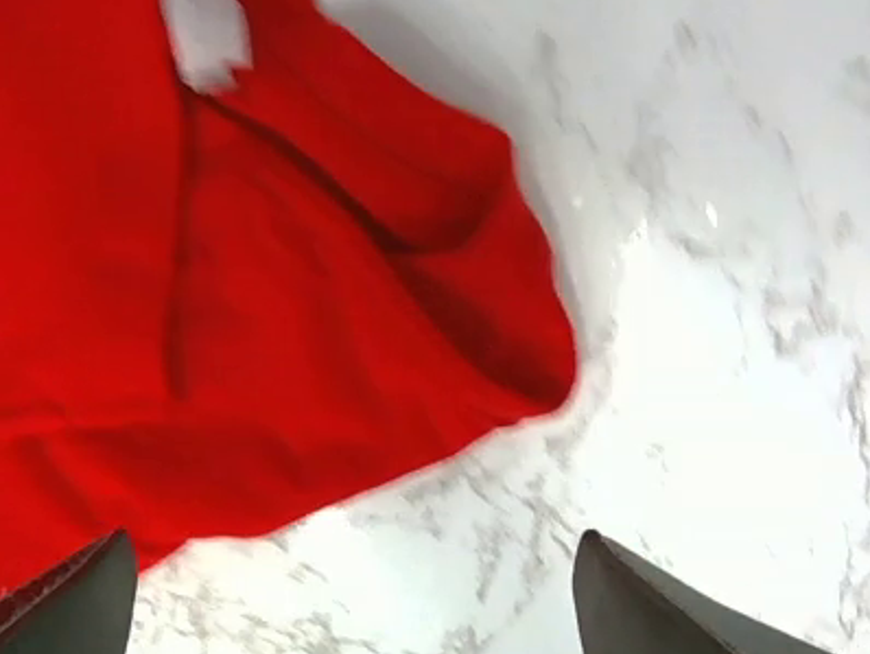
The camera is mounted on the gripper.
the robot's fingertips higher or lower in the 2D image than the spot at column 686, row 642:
higher
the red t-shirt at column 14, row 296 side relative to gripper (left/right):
left
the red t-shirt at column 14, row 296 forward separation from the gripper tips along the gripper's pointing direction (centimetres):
10.6
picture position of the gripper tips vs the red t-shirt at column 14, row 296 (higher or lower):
lower
